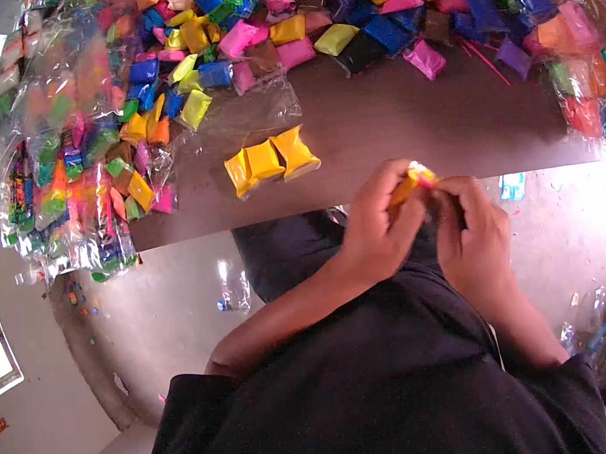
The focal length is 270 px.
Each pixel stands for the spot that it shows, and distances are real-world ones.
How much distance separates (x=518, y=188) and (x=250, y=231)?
3.270 feet

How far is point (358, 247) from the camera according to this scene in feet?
0.857

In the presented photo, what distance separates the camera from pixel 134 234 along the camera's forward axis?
50.3cm

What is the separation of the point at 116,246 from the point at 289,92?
0.468 m

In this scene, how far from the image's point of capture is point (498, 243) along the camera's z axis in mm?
190

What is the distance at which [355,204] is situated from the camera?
0.260m

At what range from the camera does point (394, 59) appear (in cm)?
30.1

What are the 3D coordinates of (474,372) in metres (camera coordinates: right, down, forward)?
(0.192, 0.166, 0.225)

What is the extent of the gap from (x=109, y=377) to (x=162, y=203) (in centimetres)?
271.4

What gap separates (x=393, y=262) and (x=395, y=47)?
28.9cm

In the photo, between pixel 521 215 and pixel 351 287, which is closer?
pixel 351 287

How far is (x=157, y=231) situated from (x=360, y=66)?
1.534 ft

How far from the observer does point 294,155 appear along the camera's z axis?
0.354 m

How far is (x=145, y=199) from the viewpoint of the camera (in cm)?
45.0

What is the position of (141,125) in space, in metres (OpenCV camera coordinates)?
(-0.304, -0.188, 0.409)

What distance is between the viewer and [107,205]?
45.2 cm

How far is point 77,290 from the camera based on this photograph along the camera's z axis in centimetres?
188.3

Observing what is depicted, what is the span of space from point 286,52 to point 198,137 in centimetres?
19.3

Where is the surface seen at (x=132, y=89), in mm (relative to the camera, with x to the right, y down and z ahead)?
(-312, -248, 366)
